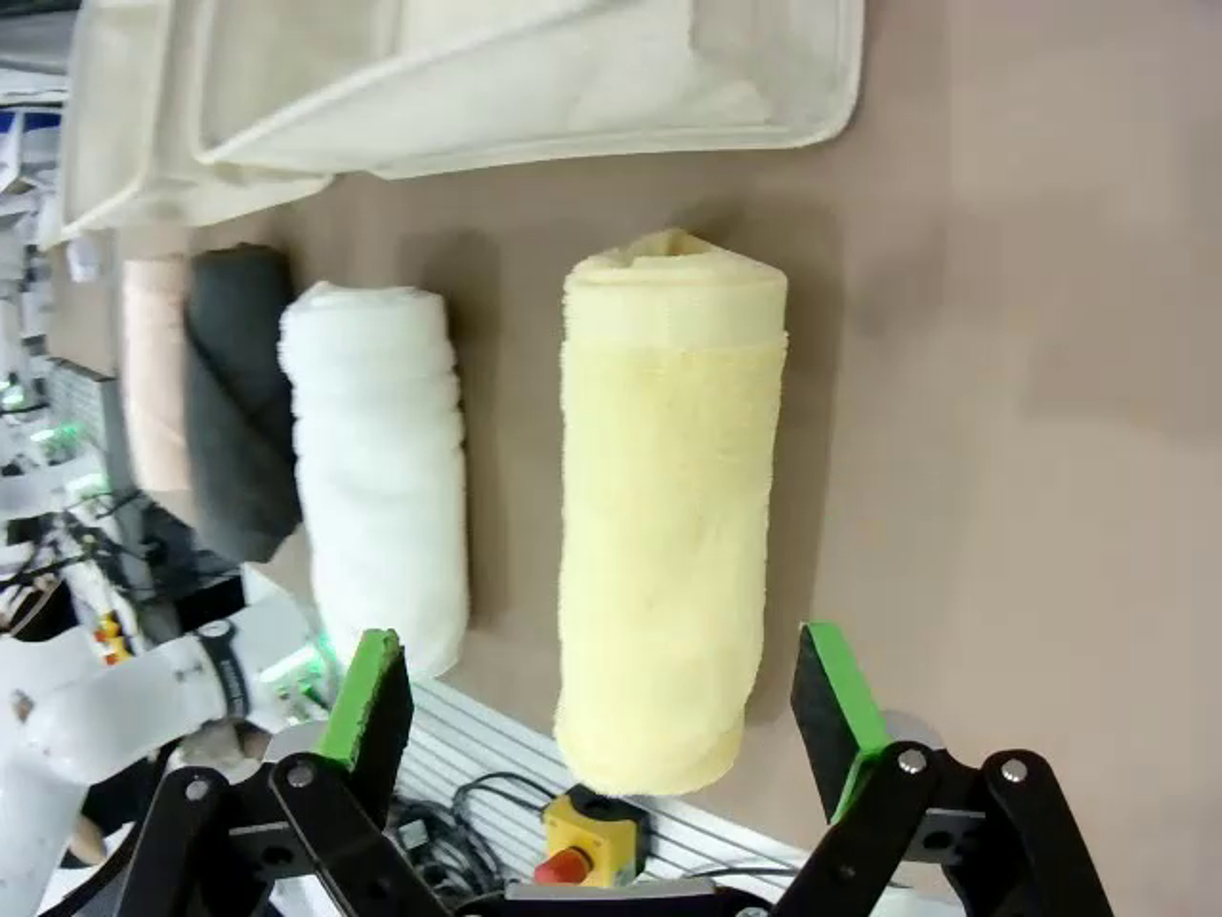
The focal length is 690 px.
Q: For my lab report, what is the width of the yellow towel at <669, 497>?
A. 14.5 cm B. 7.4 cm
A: B. 7.4 cm
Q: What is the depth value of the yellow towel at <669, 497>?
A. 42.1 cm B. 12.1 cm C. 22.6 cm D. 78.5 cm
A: C. 22.6 cm
